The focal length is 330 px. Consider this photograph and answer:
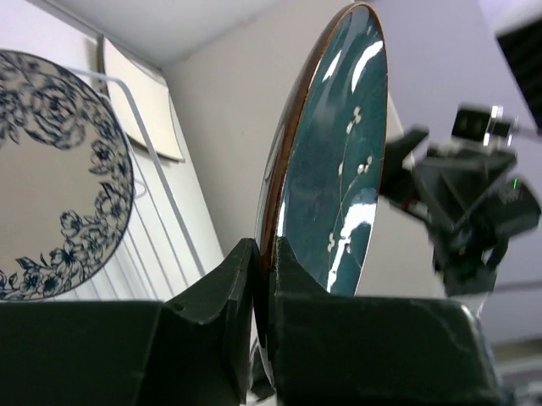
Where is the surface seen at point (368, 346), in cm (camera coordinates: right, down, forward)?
(0.9, 1.3, 3.2)

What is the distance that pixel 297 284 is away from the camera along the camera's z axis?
89 millimetres

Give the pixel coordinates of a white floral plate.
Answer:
(51,178)

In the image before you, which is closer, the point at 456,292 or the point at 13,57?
the point at 13,57

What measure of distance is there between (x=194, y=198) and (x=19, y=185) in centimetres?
55.4

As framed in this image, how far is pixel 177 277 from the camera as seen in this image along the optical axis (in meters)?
0.655

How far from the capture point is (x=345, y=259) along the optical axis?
0.813 feet

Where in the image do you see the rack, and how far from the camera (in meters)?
[162, 203], 0.695 meters

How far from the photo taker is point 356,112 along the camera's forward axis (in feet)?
0.724

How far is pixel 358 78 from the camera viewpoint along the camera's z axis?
0.673 feet

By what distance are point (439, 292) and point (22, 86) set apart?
0.887 metres

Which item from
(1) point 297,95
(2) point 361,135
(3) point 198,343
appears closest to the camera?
(3) point 198,343

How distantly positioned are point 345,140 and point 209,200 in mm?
796

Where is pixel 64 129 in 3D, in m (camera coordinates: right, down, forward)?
(-0.178, -0.066, 0.279)

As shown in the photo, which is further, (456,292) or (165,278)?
(165,278)

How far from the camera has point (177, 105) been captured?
0.965m

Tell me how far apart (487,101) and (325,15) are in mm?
512

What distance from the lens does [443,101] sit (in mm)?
944

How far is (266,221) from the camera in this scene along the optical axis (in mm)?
114
